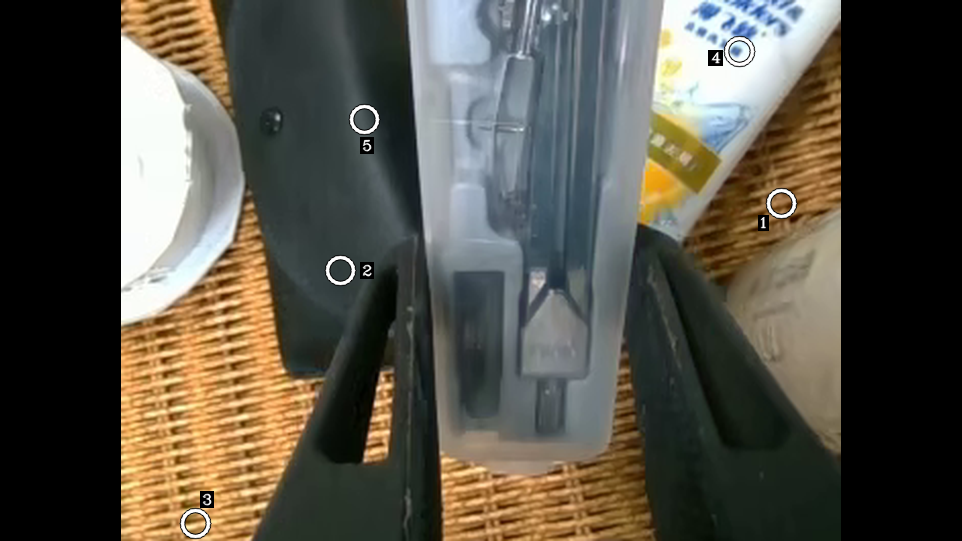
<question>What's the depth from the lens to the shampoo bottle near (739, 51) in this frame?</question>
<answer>20.2 cm</answer>
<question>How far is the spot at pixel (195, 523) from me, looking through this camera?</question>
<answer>23.3 cm</answer>
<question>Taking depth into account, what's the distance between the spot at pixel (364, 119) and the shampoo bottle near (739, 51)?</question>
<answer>11.8 cm</answer>
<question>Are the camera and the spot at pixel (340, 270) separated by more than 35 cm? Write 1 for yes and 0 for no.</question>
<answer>0</answer>
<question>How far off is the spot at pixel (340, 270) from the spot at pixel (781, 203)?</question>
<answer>15.1 cm</answer>
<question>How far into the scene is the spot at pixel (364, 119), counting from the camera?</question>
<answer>21.1 cm</answer>
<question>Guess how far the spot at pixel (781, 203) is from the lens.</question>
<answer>22.8 cm</answer>
